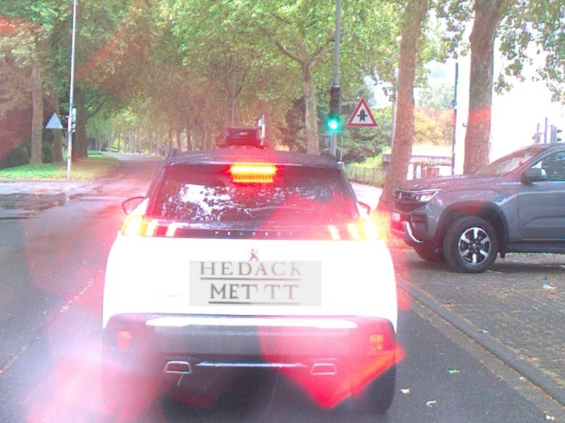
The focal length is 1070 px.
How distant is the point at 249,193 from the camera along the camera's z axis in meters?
5.98

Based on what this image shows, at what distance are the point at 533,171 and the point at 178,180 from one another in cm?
982

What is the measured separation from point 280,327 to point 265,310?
0.40 feet

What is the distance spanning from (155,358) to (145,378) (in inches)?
4.6

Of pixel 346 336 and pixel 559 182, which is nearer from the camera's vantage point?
pixel 346 336

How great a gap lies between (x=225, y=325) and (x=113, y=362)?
25.4 inches

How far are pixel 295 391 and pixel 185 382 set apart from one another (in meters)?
0.61

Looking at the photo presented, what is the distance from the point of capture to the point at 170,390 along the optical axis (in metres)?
5.91

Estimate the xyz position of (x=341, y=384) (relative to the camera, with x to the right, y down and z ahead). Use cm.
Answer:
(32, 91, 597)

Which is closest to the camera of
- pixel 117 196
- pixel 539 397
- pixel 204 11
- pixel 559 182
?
pixel 117 196

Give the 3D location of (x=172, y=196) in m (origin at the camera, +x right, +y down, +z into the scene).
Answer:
(-0.61, -0.08, 5.99)

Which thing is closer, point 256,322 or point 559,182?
point 256,322

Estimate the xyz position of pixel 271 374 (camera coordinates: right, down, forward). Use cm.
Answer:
(-6, 86, 593)

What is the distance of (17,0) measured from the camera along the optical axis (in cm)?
5540

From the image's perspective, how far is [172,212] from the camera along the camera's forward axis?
5.98 m

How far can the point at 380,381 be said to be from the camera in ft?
19.6

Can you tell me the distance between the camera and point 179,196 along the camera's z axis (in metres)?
6.05

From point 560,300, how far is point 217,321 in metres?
7.02

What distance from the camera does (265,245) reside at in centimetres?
591

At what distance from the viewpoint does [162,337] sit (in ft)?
19.5

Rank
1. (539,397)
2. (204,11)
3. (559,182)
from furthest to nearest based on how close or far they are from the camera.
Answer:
(204,11) → (559,182) → (539,397)

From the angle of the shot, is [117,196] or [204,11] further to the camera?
[204,11]

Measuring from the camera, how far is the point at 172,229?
5973 mm
